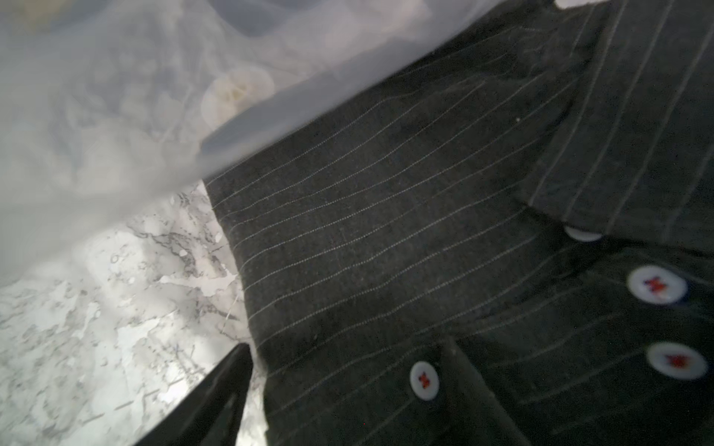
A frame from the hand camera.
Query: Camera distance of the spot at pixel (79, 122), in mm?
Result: 205
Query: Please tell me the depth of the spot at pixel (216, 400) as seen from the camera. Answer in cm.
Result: 7.2
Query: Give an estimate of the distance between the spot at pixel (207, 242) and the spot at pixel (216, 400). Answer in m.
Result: 0.102
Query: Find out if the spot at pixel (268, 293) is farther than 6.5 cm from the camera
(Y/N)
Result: Y
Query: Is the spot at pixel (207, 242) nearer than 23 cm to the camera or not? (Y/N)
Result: Y
